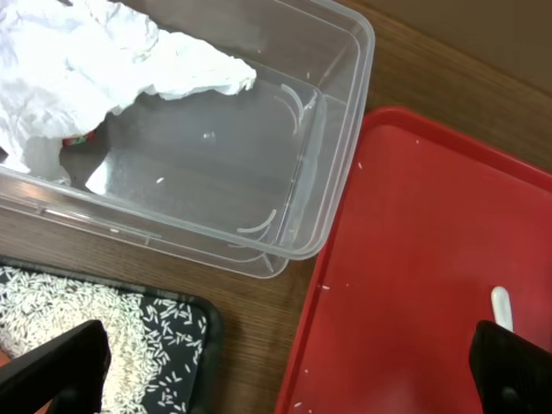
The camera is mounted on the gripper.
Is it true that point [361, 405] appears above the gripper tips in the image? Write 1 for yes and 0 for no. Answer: 0.
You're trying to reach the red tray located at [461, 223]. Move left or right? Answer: Right.
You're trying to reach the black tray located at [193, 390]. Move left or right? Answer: Left.
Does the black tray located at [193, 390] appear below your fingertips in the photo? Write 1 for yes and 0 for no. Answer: 1.
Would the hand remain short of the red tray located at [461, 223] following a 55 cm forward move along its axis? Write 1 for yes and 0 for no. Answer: 0
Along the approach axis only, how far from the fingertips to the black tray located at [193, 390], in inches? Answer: 5.0 in.
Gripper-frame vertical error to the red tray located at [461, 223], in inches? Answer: 4.3 in down.
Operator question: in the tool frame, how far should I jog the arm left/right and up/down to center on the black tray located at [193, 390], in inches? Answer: 3.1 in left, 7.3 in down.
